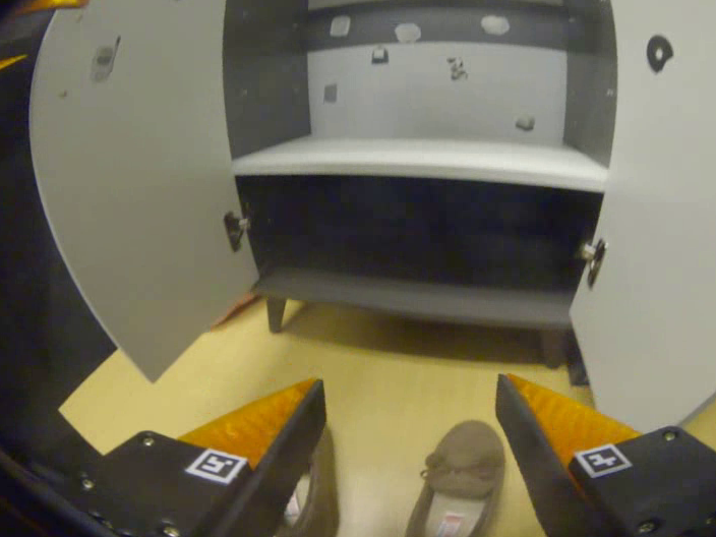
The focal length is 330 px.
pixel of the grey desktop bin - not found
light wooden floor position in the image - 384,365
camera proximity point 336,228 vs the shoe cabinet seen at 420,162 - the shoe cabinet seen at 420,162
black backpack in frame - false
